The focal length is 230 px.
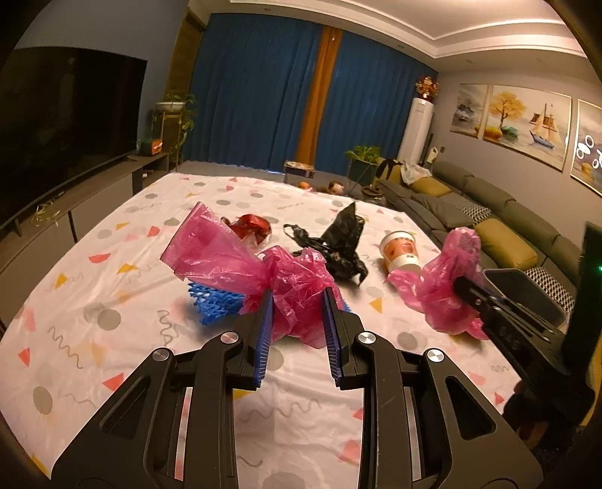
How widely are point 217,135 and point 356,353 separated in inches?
131.95

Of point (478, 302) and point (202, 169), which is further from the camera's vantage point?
point (202, 169)

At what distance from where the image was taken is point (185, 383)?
60 mm

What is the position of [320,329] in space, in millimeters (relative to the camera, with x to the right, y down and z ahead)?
(12, 52, 125)

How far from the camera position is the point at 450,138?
242.0 centimetres

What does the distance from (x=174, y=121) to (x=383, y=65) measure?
9.495ft

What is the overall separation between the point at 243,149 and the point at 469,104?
3.191m

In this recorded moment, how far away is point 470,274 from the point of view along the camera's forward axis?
0.162m

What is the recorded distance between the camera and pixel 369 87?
2641mm

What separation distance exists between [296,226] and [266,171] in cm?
293.8

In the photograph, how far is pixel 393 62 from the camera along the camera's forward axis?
241.8cm

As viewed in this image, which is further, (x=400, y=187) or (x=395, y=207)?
(x=400, y=187)

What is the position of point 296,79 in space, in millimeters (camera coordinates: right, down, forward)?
(-26, -2158, 2554)

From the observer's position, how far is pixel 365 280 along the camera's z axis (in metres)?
0.345

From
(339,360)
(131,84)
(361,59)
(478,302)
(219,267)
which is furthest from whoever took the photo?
(361,59)

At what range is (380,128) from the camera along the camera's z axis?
295.6cm

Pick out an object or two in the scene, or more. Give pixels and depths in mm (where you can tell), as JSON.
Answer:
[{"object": "counter", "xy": [94, 339]}, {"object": "crumpled pink plastic bag", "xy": [226, 260], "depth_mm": 120}, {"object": "black plastic bag", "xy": [341, 241], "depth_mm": 357}]

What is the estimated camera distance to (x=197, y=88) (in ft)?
8.077
